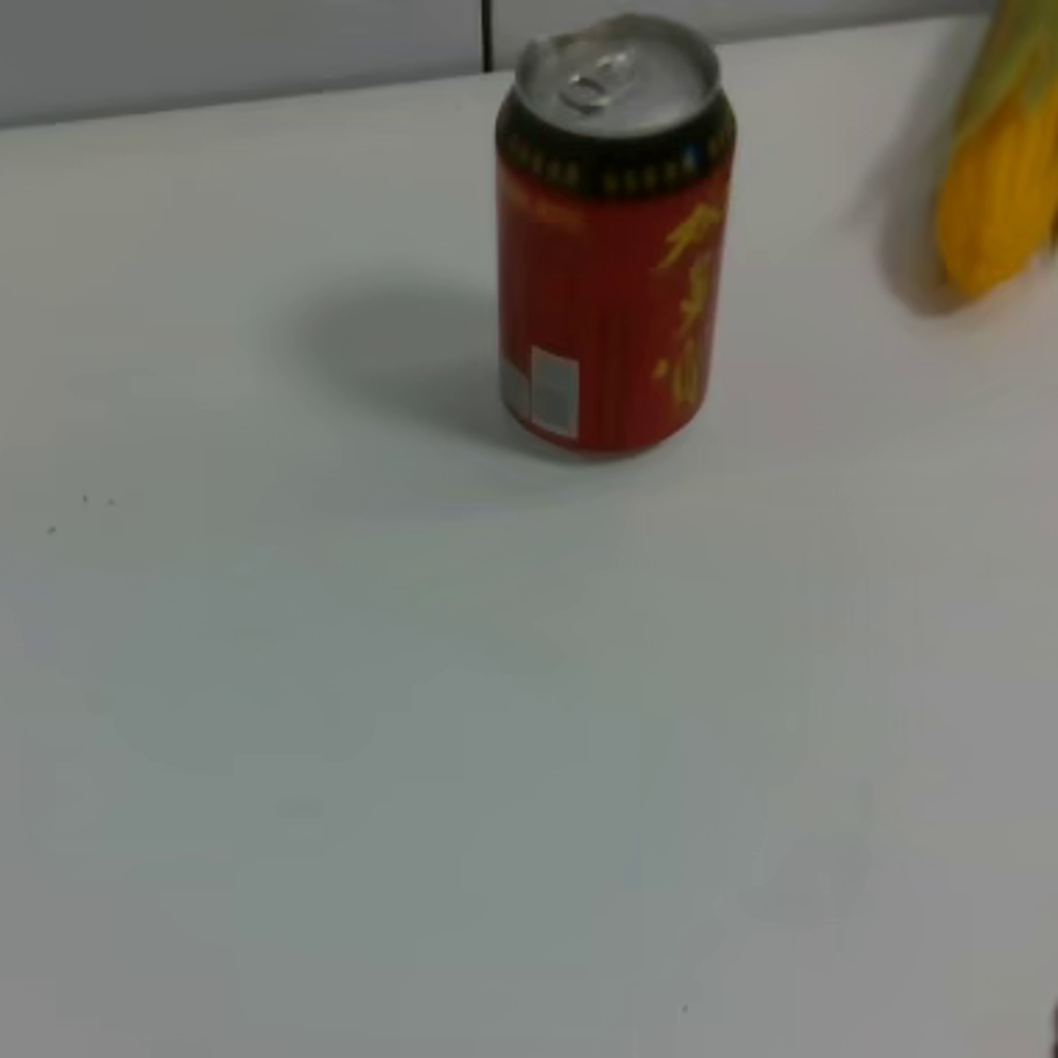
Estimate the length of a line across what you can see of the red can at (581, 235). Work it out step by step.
Real size ≈ 6.1 cm
Endpoints: (496, 235), (725, 235)
Size in the image = 725 − 496 = 229 px
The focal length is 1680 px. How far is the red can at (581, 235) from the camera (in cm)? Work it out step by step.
Depth = focal length × real size ÷ size in the image = 1680 × 6.1 ÷ 229 = 44.8 cm
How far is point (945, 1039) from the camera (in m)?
0.383
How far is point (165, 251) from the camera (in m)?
0.575
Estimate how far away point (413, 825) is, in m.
0.426
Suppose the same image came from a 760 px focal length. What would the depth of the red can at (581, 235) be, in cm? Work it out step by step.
Depth = focal length × real size ÷ size in the image = 760 × 6.1 ÷ 229 = 20.2 cm
